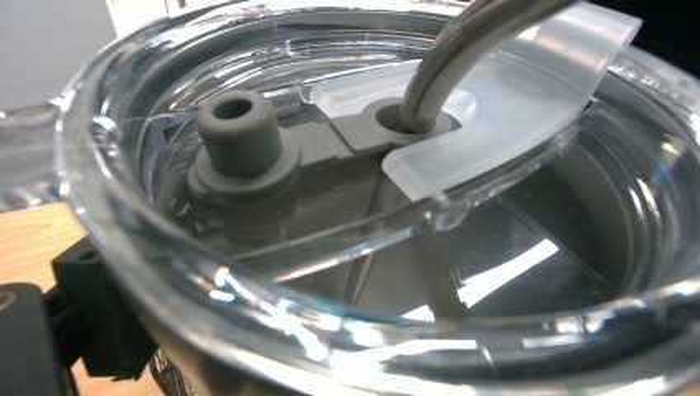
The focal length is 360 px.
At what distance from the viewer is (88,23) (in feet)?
3.388

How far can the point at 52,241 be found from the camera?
14.24 inches

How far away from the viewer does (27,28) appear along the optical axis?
1026 millimetres
